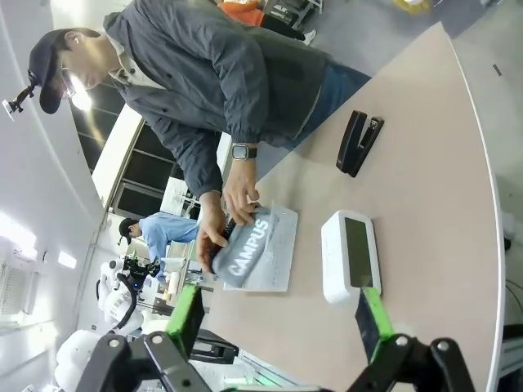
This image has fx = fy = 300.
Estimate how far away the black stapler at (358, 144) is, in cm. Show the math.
Real size ≈ 5.3 cm
Endpoints: (343, 138), (370, 149)
Size in the image = √((370 - 343)² + (149 - 138)²) = 29 px
Depth = focal length × real size / size in the image = 300 × 5.3 / 29 = 54.8 cm
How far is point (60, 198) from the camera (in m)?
3.015
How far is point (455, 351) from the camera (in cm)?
7.8
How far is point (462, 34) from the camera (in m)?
1.219
